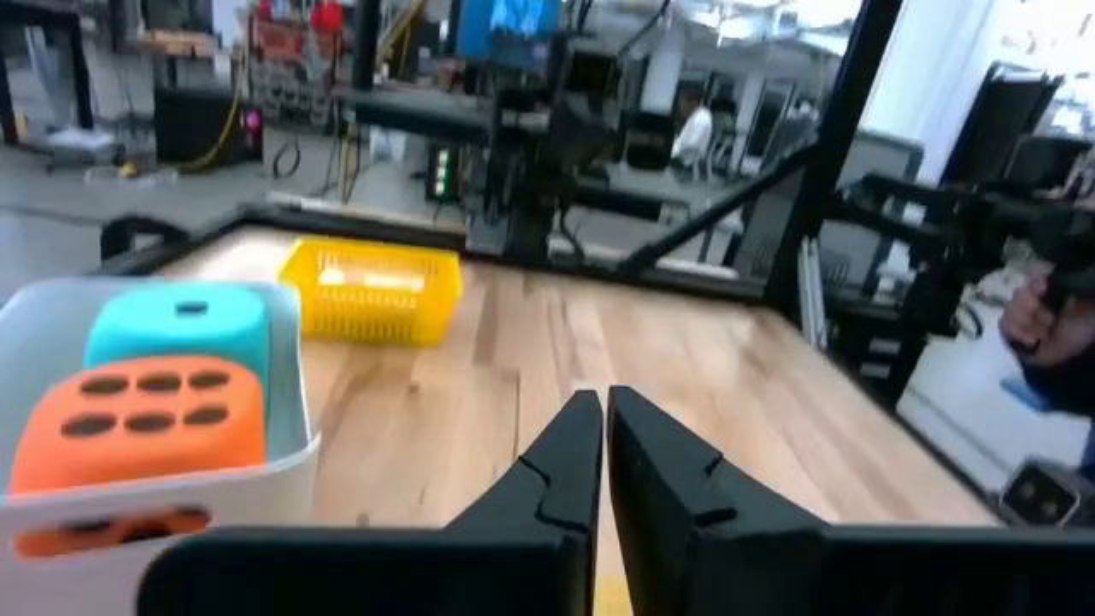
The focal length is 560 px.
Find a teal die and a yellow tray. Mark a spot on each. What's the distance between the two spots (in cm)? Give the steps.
Teal die: pixel (173, 317), depth ~ 29.3 cm
Yellow tray: pixel (378, 290), depth ~ 46.2 cm
Offset in the image plane ~ 6.2 cm
Depth offset = 46.2 - 29.3 = 16.9 cm
Distance = sqrt(offset in the image plane**2 + depth offset**2) = sqrt(6.2**2 + 16.9**2) = 18.0 cm
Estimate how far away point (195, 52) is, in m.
3.784
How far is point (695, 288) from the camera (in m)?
0.771
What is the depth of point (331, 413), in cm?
38.3
